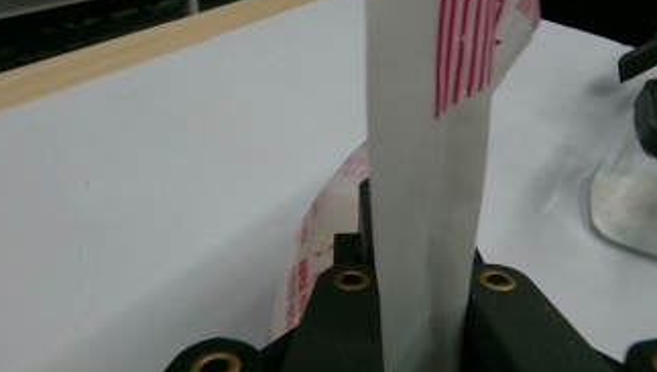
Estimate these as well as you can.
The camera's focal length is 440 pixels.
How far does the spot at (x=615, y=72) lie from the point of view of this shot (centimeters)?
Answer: I'd say 44.1 cm.
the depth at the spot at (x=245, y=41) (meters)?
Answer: The depth is 0.433 m.
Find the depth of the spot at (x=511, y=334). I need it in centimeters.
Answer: About 6.2 cm.
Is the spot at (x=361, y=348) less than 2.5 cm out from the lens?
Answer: No.
